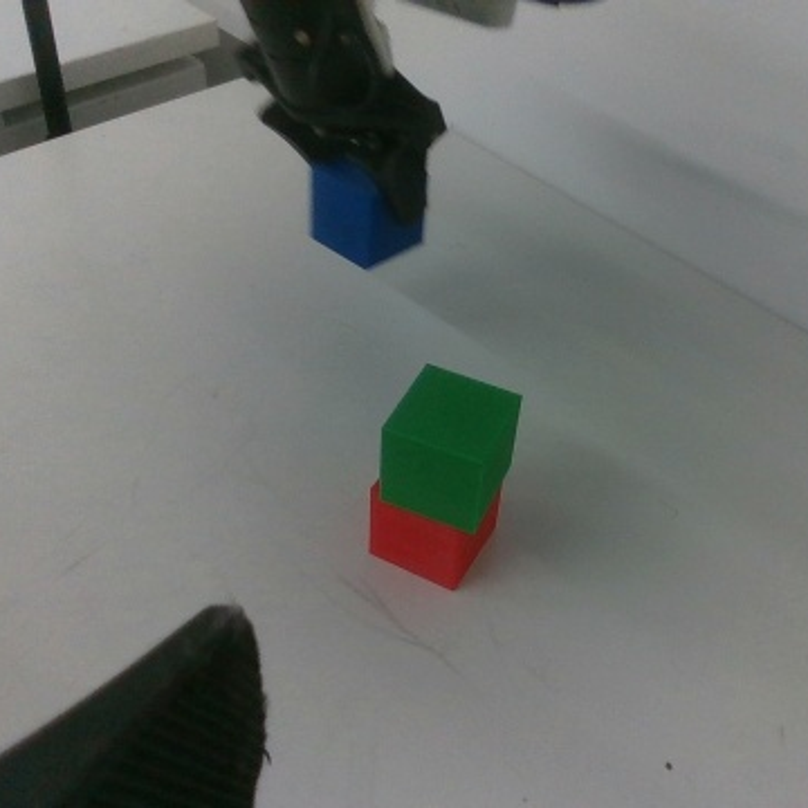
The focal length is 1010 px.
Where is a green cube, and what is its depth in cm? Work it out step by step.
Pixel: (452, 427)
Edge pixels: (422, 515), (470, 380)
Size in pixels = √((470 − 422)² + (515 − 380)²) = 143 px
True size ≈ 6.9 cm
Distance = focal length × true size / size in pixels = 1010 × 6.9 / 143 = 48.7 cm
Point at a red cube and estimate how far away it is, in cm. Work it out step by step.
Pixel: (416, 542)
Edge pixels: (370, 533), (486, 541)
Size in pixels = √((486 − 370)² + (541 − 533)²) = 116 px
True size ≈ 6.0 cm
Distance = focal length × true size / size in pixels = 1010 × 6.0 / 116 = 52.2 cm
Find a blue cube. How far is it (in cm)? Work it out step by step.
Pixel: (355, 227)
Edge pixels: (313, 182), (396, 253)
Size in pixels = √((396 − 313)² + (253 − 182)²) = 109 px
True size ≈ 6.2 cm
Distance = focal length × true size / size in pixels = 1010 × 6.2 / 109 = 57.4 cm
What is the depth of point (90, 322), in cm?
63.2
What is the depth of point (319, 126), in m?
0.53
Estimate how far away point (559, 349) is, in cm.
67.2
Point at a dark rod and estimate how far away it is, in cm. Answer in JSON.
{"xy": [41, 52], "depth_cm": 82.7}
